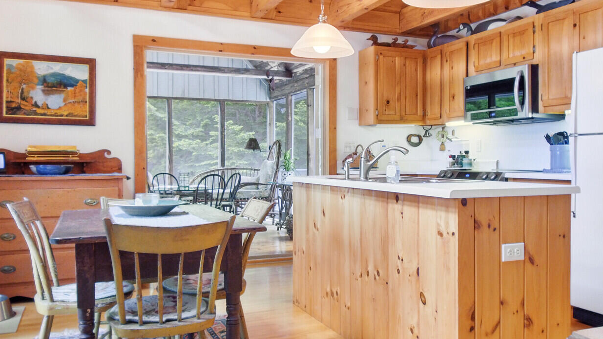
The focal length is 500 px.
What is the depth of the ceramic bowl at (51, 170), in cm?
385.7
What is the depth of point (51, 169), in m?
3.821
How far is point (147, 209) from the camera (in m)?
2.332
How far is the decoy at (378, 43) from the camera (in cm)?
509.9
